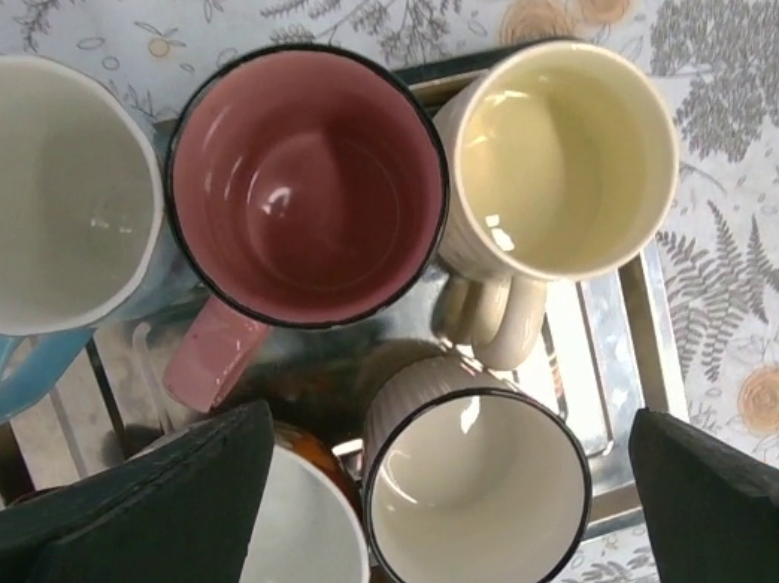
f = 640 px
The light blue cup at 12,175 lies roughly 0.20 metres from the fingertips.
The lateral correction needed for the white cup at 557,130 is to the right.
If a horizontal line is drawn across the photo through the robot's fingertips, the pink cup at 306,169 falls above it.
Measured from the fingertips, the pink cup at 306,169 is 0.20 metres away.
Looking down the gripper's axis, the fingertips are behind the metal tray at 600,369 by 0.13 metres.
